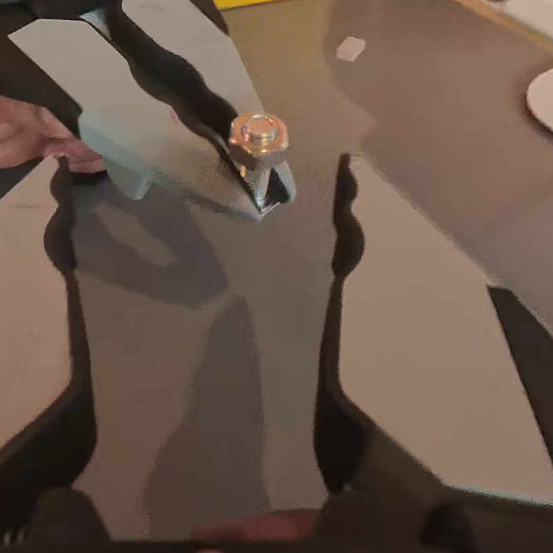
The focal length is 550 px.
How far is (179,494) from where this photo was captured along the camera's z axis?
0.645 feet

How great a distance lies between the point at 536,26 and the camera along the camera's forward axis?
0.190 m

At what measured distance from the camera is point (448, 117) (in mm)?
294

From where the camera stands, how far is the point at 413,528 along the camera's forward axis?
0.236 feet

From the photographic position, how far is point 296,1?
366 mm

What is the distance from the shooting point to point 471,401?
0.079m

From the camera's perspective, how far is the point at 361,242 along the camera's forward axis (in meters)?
0.104

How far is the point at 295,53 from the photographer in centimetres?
33.3

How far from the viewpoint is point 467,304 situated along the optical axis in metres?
0.093
